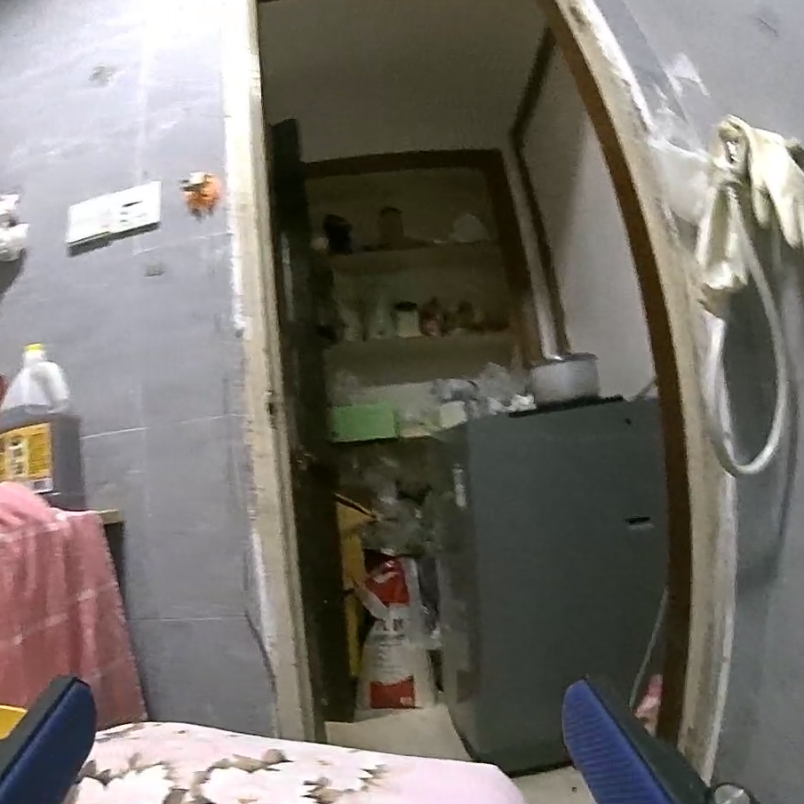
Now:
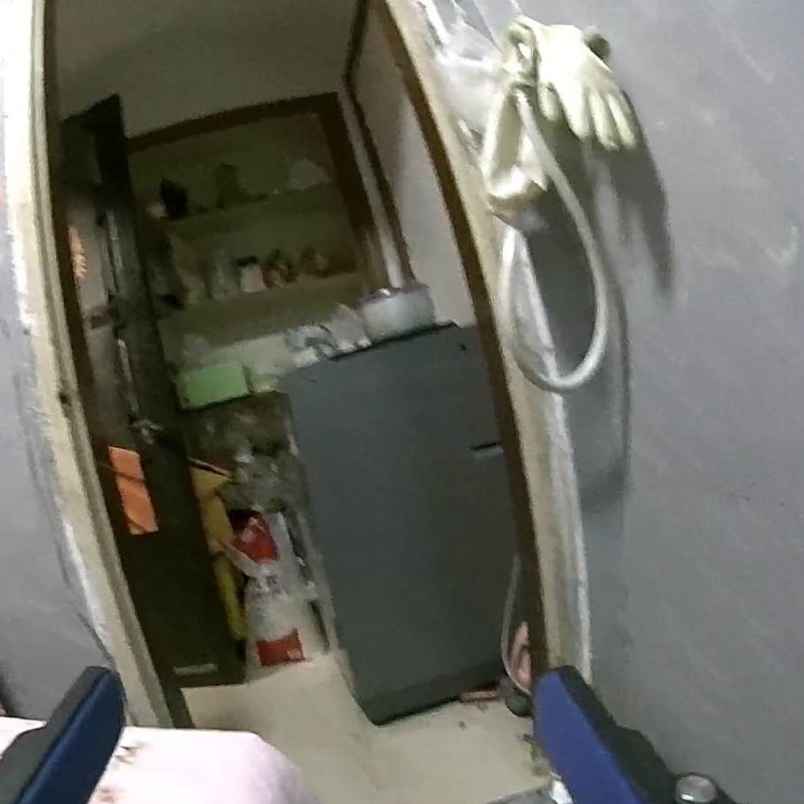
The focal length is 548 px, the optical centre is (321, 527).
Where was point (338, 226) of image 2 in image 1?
[495, 285]
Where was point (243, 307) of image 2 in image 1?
[395, 351]
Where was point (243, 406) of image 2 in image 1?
[387, 449]
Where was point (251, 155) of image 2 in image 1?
[416, 202]
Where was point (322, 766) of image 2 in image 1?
out of view
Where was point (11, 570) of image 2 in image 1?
[183, 572]
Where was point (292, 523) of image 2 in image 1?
[427, 571]
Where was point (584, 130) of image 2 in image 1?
[793, 238]
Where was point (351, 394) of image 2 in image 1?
[525, 453]
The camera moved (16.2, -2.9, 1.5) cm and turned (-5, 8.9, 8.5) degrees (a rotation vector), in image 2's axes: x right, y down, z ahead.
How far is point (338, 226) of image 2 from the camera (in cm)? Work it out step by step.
Match in image 1: (495, 285)
Lens distortion: too large to triangulate
Estimated depth ≈ 189.0 cm
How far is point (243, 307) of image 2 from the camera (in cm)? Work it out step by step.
Match in image 1: (395, 351)
Lens distortion: too large to triangulate
Estimated depth ≈ 196.5 cm
